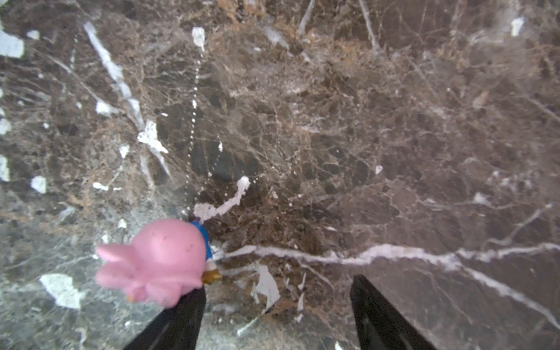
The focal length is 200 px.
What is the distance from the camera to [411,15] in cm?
11.5

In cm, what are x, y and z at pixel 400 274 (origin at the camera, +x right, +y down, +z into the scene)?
(7.2, 5.5, 11.6)

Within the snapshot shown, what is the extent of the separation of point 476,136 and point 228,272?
165mm

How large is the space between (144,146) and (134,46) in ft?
0.165

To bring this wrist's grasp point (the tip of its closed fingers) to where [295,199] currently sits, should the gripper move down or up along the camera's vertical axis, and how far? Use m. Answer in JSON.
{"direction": "up", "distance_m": 0.038}

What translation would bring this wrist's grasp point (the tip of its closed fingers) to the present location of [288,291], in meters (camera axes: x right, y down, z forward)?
(0.005, 0.011, 0.016)

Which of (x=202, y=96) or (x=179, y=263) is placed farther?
(x=202, y=96)

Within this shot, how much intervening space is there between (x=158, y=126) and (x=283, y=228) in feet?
0.282

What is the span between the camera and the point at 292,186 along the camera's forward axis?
0.111 m

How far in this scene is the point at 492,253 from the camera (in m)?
0.120

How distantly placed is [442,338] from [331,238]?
0.296ft

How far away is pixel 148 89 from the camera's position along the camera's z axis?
0.105 m

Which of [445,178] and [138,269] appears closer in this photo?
[138,269]

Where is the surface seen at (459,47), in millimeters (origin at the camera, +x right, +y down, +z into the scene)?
(109, -72, 117)

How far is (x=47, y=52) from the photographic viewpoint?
0.333ft

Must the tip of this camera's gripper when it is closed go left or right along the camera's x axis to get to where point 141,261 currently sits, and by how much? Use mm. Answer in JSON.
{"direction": "left", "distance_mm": 46}

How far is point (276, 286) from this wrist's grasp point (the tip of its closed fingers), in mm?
18

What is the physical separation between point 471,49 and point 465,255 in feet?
0.379

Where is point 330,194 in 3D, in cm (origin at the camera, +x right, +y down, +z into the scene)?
(3.0, 1.0, 11.3)

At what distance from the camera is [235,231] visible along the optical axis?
4.30 inches

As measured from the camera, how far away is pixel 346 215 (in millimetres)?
113

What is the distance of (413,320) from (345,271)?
0.051 meters

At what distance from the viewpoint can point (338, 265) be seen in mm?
113

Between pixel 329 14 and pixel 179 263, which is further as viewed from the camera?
pixel 329 14

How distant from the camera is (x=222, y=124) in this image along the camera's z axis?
0.355ft
